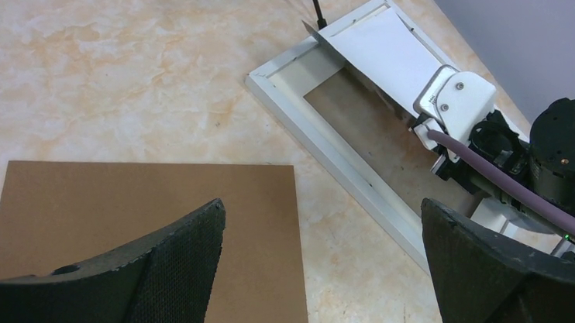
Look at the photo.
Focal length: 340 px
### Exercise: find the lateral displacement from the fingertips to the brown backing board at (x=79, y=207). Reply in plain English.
Something like 257 mm to the left.

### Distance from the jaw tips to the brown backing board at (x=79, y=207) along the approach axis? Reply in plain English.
Looks like 109 mm.

